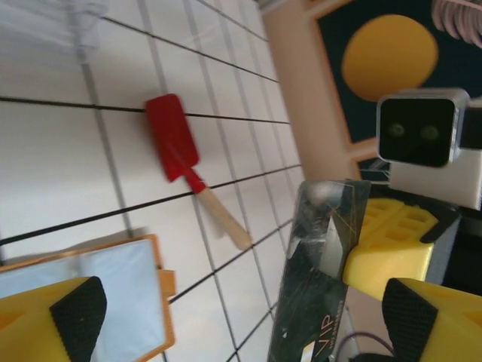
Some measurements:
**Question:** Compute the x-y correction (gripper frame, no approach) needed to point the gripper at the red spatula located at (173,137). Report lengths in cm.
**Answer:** 7.8 to the left and 3.2 down

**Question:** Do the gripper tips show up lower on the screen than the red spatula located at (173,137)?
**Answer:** yes

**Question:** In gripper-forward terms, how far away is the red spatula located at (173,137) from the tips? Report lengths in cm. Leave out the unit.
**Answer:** 25.6

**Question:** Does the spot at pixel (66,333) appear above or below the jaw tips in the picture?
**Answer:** below

